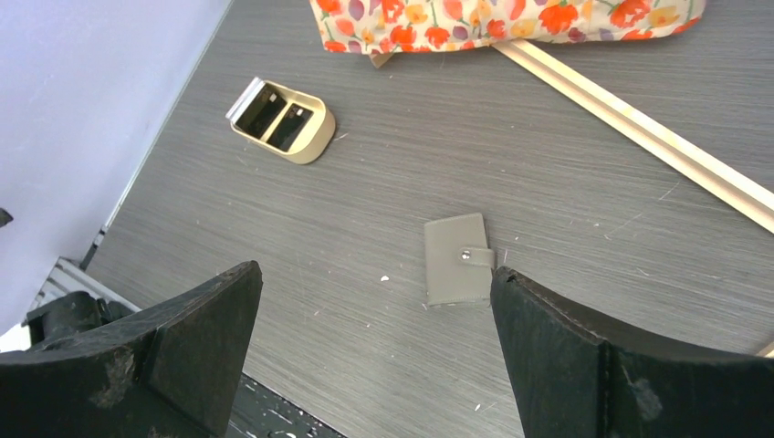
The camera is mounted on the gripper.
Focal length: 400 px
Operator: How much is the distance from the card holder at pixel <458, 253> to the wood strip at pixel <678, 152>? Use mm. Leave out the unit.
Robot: 246
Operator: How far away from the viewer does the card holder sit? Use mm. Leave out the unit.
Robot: 467
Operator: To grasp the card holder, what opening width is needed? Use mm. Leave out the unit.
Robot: 81
